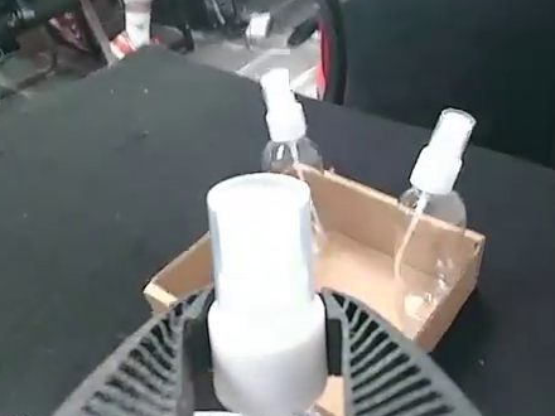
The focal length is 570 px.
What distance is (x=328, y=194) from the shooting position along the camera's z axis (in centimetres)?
39.4

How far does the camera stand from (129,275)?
415 mm

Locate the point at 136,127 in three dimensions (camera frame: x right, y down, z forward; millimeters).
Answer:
(-130, -74, 540)

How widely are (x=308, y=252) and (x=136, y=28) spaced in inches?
74.57

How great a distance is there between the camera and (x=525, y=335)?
0.333 metres

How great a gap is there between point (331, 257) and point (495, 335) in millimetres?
119

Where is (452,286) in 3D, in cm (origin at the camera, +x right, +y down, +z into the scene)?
(10.1, 4.6, 32.2)

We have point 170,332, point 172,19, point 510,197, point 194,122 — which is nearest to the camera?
point 170,332

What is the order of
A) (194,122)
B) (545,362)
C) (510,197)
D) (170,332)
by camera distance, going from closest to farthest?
(170,332) < (545,362) < (510,197) < (194,122)

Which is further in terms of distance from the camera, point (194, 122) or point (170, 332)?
point (194, 122)

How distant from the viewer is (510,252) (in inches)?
14.80

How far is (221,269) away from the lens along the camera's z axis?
0.114 m

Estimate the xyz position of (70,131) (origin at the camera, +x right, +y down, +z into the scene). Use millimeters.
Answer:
(-193, -71, 551)

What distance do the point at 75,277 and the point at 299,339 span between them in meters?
0.343

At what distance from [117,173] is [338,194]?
20.9 cm

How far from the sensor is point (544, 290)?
35.2 centimetres

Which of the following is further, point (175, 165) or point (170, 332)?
point (175, 165)

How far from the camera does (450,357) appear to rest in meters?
0.331

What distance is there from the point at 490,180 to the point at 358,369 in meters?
0.360

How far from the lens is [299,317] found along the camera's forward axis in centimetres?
11.5

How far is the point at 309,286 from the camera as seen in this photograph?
0.117m
